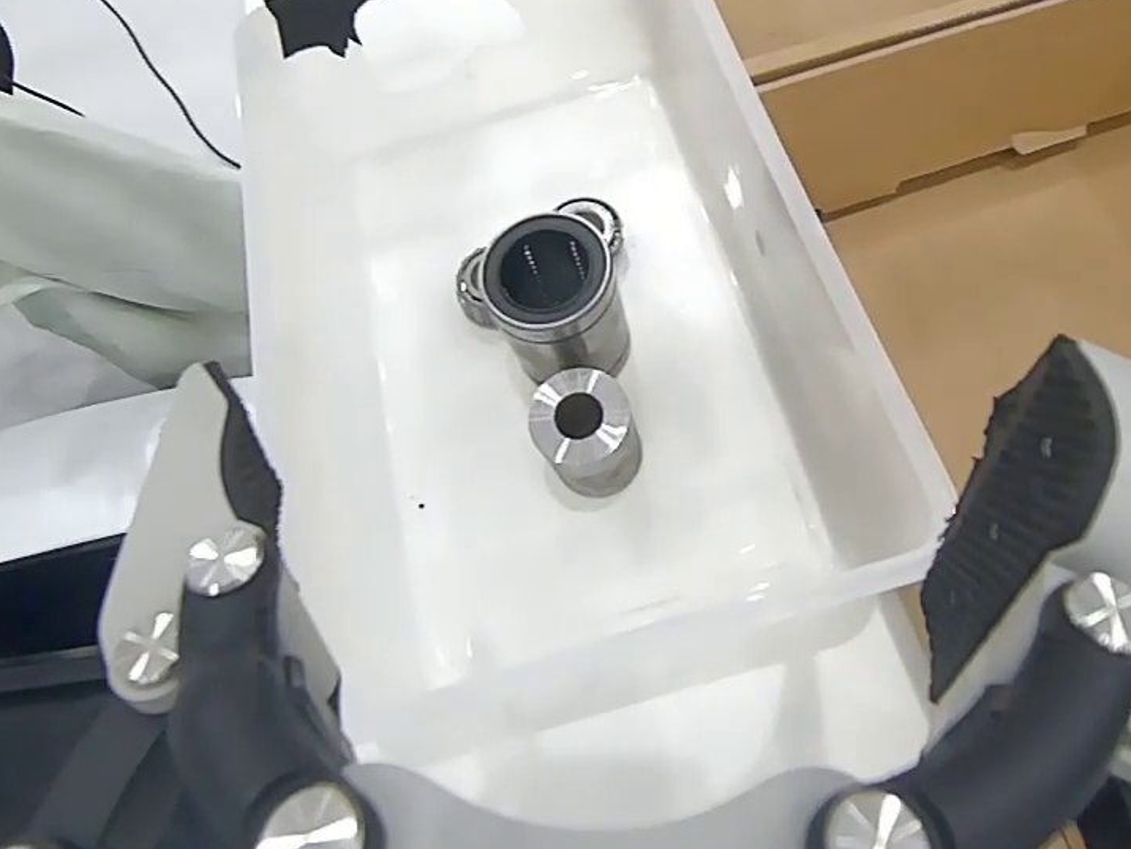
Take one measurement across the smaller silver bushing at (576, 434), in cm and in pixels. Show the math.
True size ≈ 3.7 cm
Opposite edges: (537, 448), (634, 416)
Size in the image = √((634 - 537)² + (448 - 416)²) = 102 px
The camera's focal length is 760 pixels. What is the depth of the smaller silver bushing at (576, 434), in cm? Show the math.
Distance = focal length × true size / size in the image = 760 × 3.7 / 102 = 27.6 cm
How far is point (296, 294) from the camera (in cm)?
28.3
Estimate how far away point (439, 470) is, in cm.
32.7
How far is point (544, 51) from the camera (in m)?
0.37
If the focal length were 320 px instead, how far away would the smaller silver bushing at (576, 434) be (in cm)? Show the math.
Distance = focal length × true size / size in the image = 320 × 3.7 / 102 = 11.6 cm
